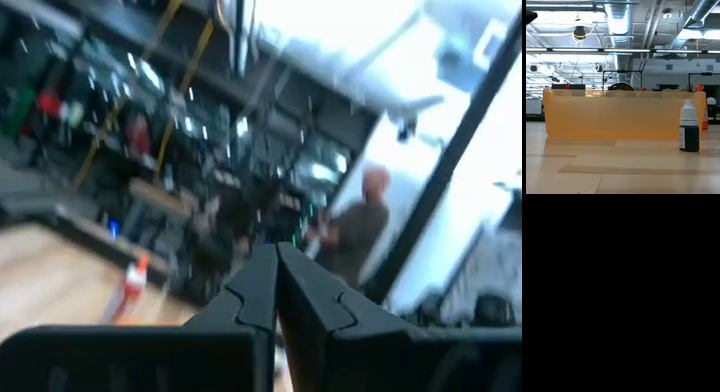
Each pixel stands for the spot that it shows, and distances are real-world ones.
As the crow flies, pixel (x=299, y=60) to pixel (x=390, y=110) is 1.18 meters.
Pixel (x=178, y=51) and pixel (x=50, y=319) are 4.41 meters apart.
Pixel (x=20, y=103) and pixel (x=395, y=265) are 5.10 meters apart.
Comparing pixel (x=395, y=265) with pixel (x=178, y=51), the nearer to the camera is pixel (x=395, y=265).
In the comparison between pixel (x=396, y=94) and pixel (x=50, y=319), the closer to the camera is pixel (x=50, y=319).
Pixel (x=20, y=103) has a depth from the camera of 4.36 meters.
